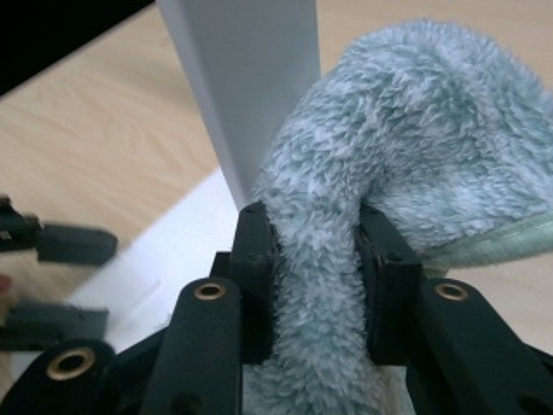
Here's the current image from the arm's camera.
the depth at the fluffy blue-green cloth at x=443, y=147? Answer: It's about 9.0cm away.
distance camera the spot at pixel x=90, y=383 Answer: Its depth is about 5.1cm.
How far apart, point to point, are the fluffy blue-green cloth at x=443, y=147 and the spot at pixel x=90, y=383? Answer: Around 8.6cm, point to point.
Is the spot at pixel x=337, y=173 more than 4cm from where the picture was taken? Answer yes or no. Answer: Yes
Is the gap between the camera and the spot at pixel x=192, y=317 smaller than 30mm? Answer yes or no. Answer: No
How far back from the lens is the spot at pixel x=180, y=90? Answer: It's 35.1cm away.
